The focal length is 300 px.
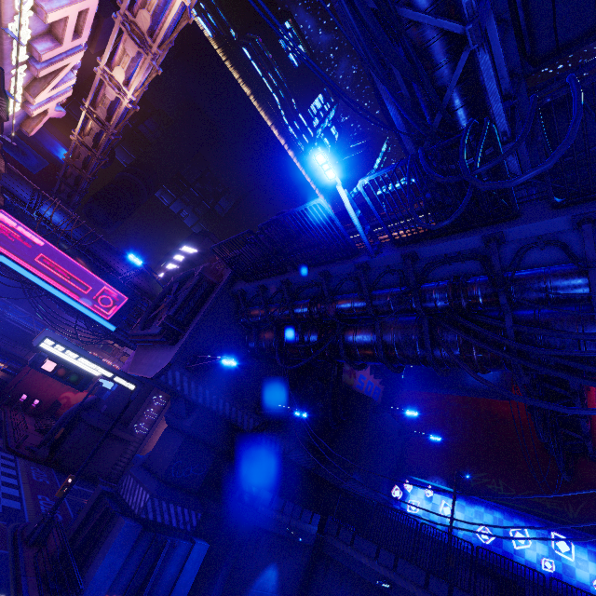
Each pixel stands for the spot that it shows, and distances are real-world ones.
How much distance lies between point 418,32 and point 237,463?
18.5 metres

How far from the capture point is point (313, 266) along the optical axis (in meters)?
10.7

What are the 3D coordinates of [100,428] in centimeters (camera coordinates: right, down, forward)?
(-1738, 1149, 2617)

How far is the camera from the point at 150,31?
18.5 meters

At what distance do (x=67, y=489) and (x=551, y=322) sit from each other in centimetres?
1946

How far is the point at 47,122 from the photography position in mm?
54906

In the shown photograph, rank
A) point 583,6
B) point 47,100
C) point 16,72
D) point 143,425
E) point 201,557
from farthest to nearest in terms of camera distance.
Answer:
point 143,425 → point 47,100 → point 16,72 → point 201,557 → point 583,6

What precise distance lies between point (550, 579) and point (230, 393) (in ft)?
47.7

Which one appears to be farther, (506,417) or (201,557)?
(506,417)

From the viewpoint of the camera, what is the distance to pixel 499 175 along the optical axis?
780cm

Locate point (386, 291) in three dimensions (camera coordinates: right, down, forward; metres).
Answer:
(2.71, -0.22, 9.19)

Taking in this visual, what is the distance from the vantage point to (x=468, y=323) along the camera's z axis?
7523 mm

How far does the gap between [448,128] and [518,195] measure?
2.52m

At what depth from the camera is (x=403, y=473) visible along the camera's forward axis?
74.1 ft

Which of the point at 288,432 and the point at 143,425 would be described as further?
the point at 143,425

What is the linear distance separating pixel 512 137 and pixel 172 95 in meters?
90.9

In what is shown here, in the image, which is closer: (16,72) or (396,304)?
(396,304)

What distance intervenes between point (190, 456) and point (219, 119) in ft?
273

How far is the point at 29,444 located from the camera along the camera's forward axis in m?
26.1

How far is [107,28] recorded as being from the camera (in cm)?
2523

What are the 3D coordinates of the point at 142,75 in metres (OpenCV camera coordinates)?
(-10.82, -15.50, 20.80)

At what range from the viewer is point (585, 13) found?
26.7 feet

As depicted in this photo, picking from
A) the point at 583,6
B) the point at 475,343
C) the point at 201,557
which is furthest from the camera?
the point at 201,557
